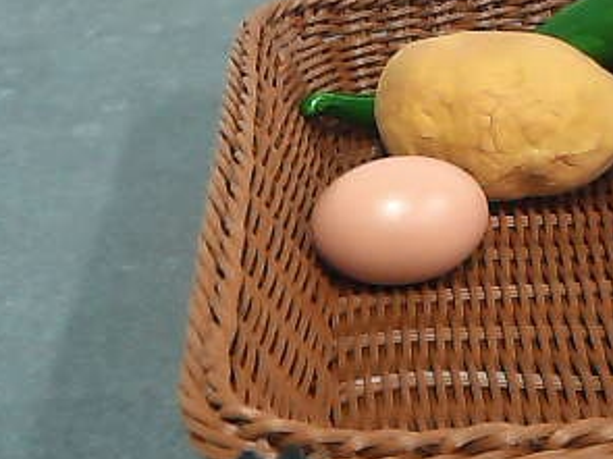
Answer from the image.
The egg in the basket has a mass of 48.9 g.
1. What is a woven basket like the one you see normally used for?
Holding or carrying things
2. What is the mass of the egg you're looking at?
The egg has a mass of 48.9 g.
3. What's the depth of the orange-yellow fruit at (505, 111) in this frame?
About 331 mm.
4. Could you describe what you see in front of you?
A brown woven basket sits on a grey-green surface. Inside it are a smooth pinkish egg, a lumpy yellow item that looks like a potato or fruit, and something shiny and green partly hidden behind the yellow item.
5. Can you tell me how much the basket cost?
No, I can't tell its price.
